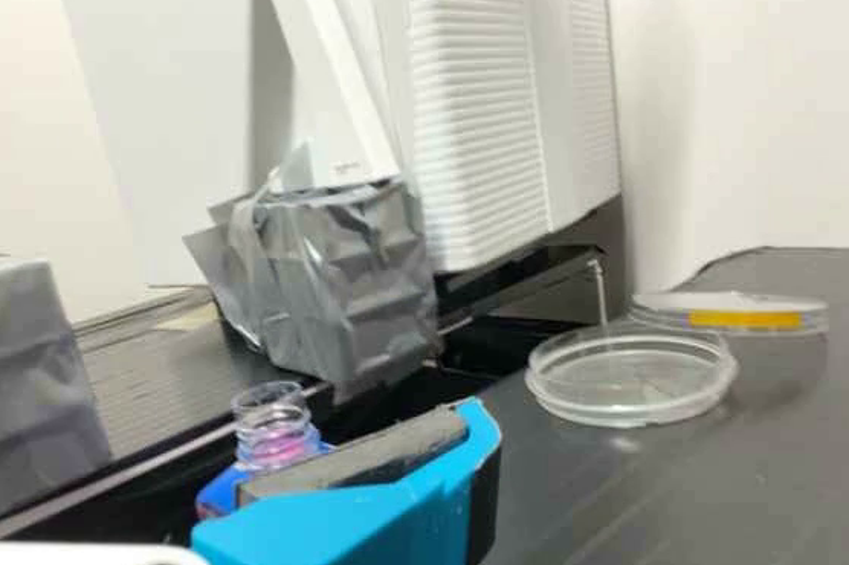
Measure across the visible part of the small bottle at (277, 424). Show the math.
Actual span ≈ 3.6 cm
Edge pixels: (237, 433), (310, 418)
Span in pixels = √((310 - 237)² + (433 - 418)²) = 75 px
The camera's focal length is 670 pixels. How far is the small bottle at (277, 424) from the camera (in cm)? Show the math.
Depth = focal length · actual span / span in pixels = 670 · 3.6 / 75 = 32.2 cm
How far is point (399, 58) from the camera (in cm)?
43.9
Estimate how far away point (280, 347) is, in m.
0.462
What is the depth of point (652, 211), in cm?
71.7
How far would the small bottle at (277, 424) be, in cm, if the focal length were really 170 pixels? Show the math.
Depth = focal length · actual span / span in pixels = 170 · 3.6 / 75 = 8.2 cm
